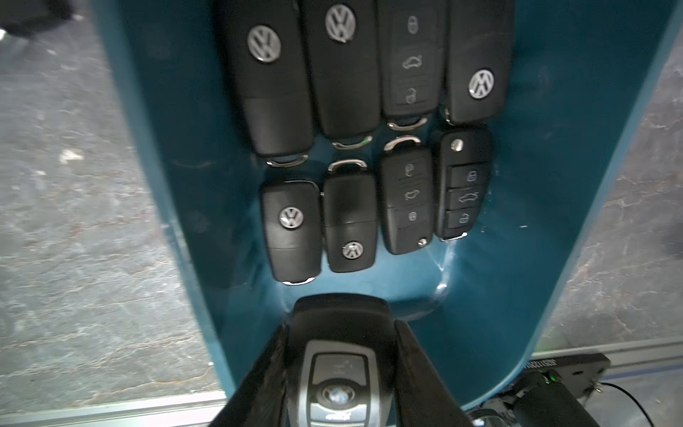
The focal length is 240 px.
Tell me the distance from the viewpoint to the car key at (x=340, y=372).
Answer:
about 2.9 inches
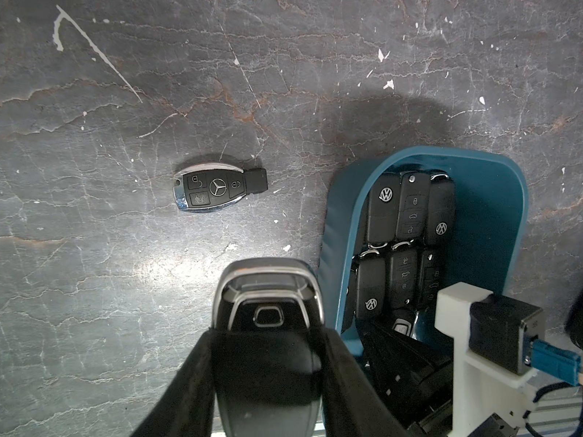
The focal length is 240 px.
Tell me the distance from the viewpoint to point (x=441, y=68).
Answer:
about 9.5 inches
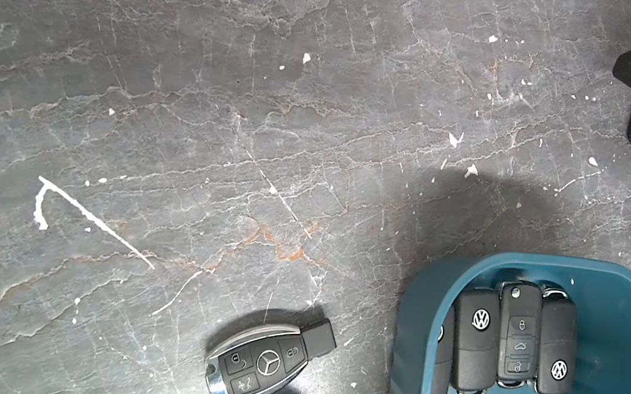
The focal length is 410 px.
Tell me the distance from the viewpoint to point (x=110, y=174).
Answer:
about 8.9 inches
